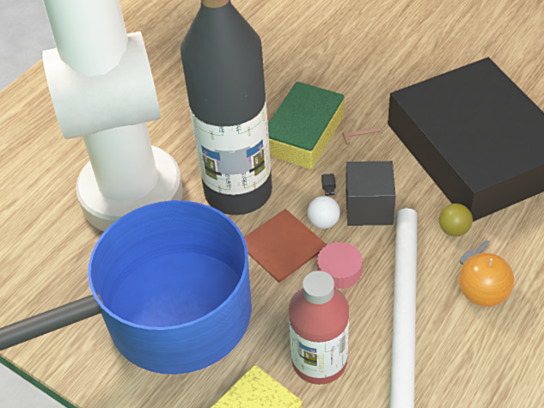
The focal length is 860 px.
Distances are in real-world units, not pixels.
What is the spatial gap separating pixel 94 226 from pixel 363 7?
0.559m

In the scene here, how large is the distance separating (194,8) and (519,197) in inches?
23.60

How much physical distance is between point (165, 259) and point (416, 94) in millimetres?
388

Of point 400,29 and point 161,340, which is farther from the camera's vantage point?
point 400,29

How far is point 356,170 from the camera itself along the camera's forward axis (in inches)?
40.90

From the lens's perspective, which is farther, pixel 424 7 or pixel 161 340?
pixel 424 7

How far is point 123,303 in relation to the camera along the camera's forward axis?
994 mm

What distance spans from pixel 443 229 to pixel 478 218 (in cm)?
5.6

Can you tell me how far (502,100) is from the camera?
1100 mm

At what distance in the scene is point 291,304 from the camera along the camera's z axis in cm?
86.0

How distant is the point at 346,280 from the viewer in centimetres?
98.6

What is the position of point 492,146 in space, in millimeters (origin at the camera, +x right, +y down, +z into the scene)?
(270, -71, 1049)

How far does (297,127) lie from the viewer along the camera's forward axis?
111.3 cm

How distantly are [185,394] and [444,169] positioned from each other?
1.356 ft

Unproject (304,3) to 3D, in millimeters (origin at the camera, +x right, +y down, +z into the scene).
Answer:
(51, -314, 1346)

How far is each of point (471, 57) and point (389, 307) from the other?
453 mm

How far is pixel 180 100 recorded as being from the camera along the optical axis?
121.6 cm

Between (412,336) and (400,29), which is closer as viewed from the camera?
(412,336)

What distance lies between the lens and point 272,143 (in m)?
1.114

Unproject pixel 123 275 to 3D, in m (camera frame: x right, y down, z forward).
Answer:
(-0.173, 0.083, 1.008)

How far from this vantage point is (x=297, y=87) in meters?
1.163
